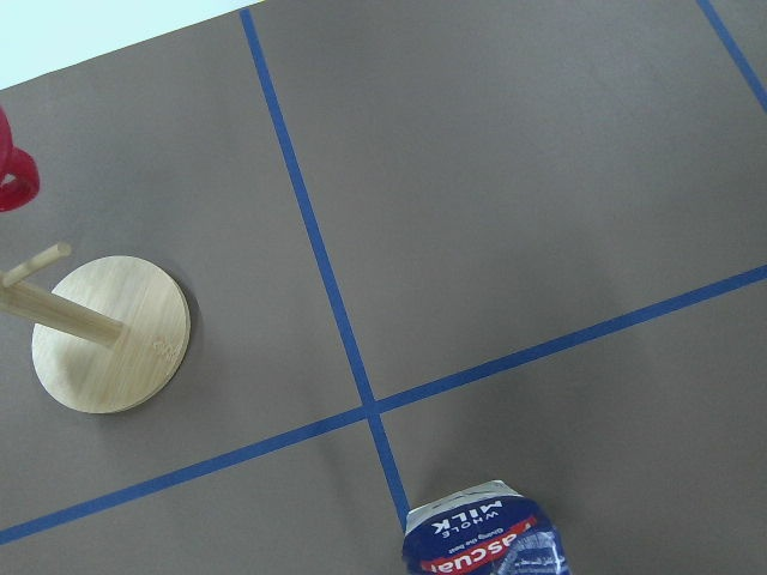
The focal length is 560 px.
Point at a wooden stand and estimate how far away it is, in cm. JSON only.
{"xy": [110, 338], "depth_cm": 44.6}
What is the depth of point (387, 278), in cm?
46.2
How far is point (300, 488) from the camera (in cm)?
42.3
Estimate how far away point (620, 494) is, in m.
0.405
